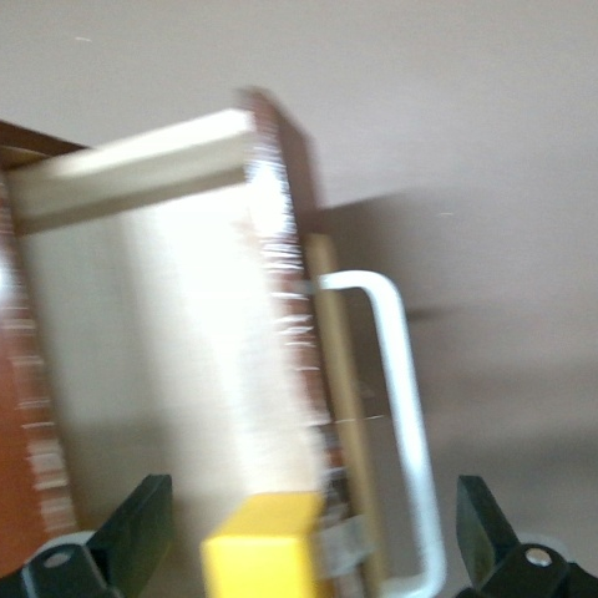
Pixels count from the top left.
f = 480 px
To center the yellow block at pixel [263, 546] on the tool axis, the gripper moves 29 millimeters left and 58 millimeters down.
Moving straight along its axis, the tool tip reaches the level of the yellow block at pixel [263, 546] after 59 millimeters.
